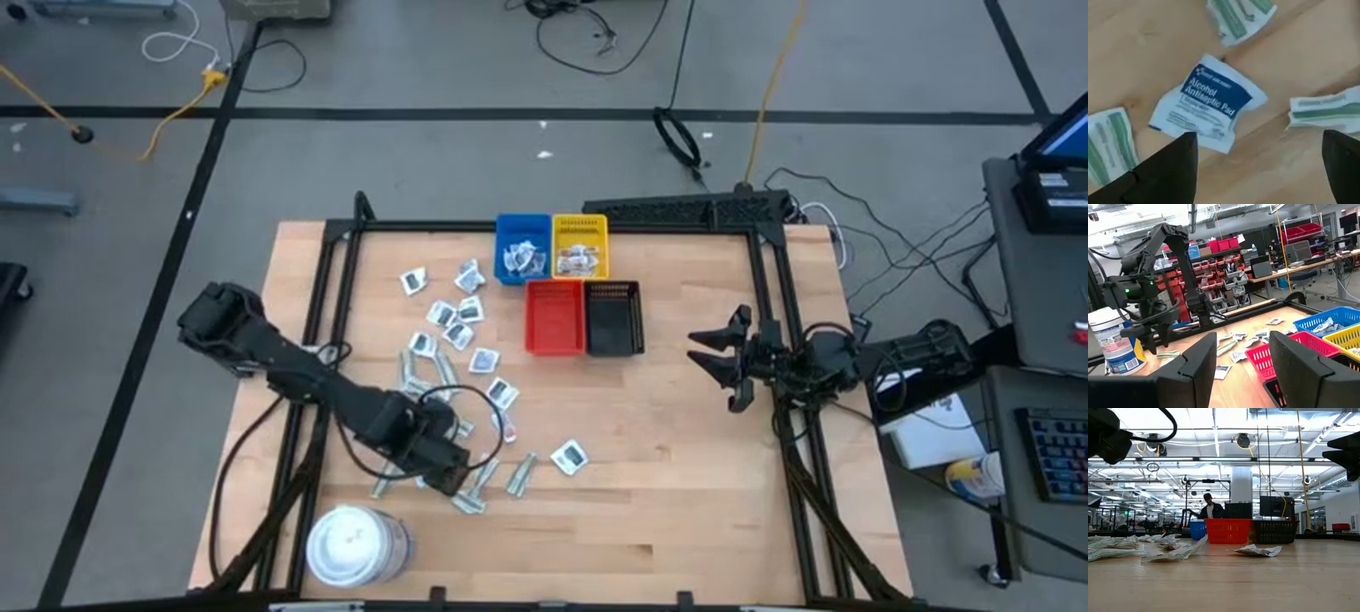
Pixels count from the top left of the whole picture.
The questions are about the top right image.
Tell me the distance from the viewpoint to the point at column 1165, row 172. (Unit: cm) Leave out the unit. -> 7.5
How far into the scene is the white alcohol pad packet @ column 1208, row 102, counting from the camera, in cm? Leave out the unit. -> 16.2
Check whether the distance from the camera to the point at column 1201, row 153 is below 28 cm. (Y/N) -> Y.
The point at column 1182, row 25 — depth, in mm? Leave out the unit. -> 146
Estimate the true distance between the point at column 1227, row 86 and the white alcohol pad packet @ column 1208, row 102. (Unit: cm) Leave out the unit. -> 1.4
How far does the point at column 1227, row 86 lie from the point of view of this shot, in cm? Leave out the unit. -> 15.9
